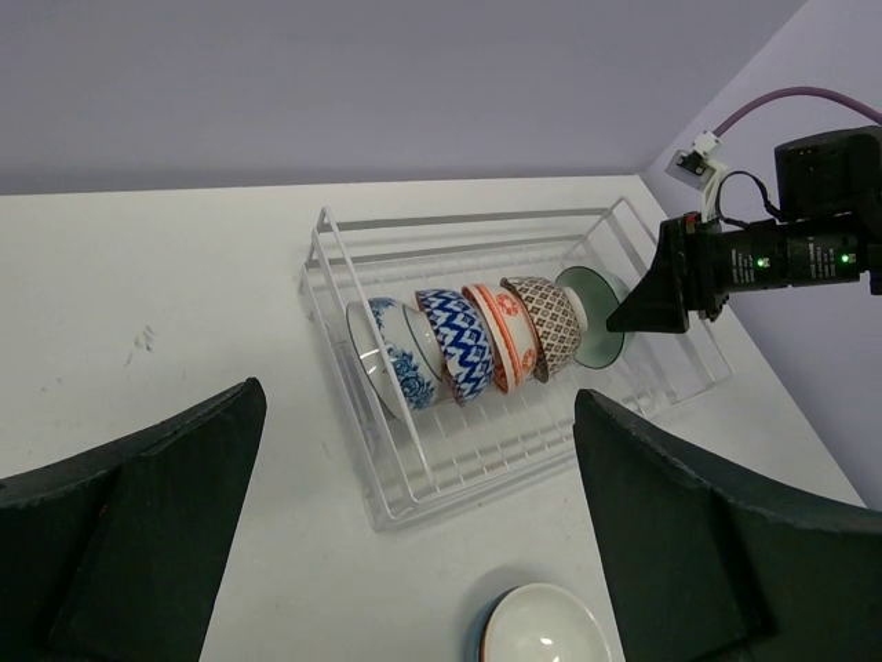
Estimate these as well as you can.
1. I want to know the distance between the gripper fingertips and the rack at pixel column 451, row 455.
Roughly 41.5 cm.
